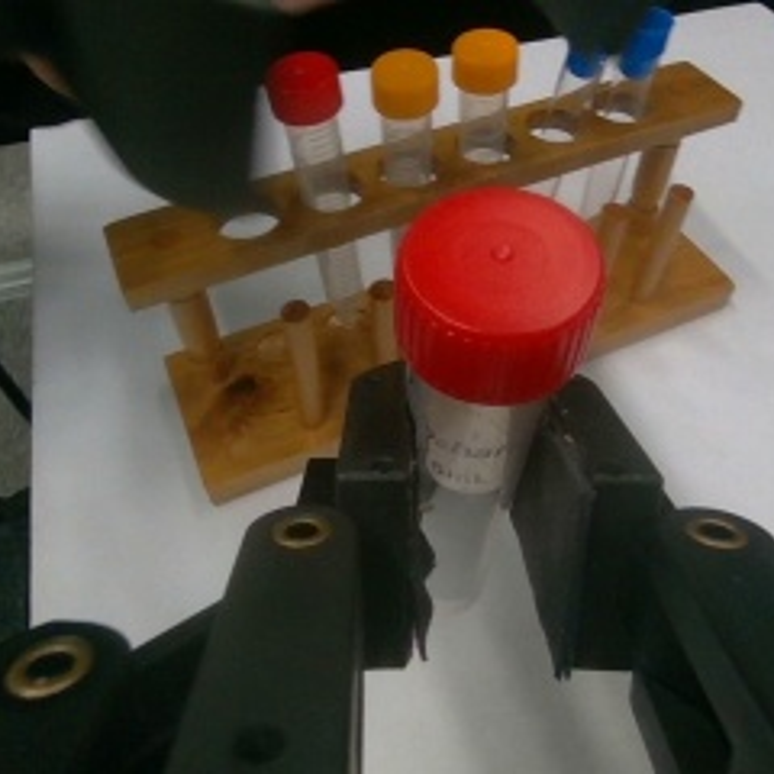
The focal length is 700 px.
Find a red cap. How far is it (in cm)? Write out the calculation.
Location: (501, 266)
Edges: (501, 188), (501, 404)
Size in pixels = 404 - 188 = 216 px
Actual size ≈ 2.2 cm
Distance = focal length · actual size / size in pixels = 700 · 2.2 / 216 = 7.1 cm
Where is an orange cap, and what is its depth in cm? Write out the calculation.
Location: (488, 46)
Edges: (453, 61), (517, 61)
Size in pixels = 517 - 453 = 64 px
Actual size ≈ 2.0 cm
Distance = focal length · actual size / size in pixels = 700 · 2.0 / 64 = 21.9 cm
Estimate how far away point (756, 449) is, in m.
0.271
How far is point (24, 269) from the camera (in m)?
1.257
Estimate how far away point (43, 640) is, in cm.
5.9
